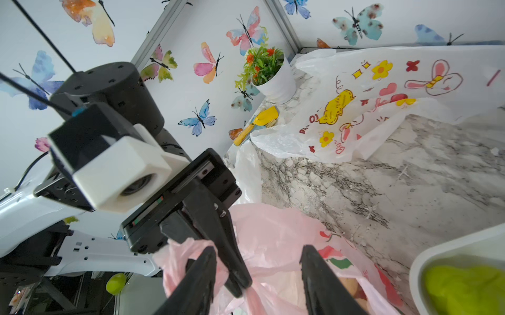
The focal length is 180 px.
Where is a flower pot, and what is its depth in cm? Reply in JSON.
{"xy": [279, 89], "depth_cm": 56.2}
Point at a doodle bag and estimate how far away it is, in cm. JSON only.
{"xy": [444, 83], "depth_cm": 30.7}
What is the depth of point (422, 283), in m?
0.229
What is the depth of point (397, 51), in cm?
37.2
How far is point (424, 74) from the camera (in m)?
0.331
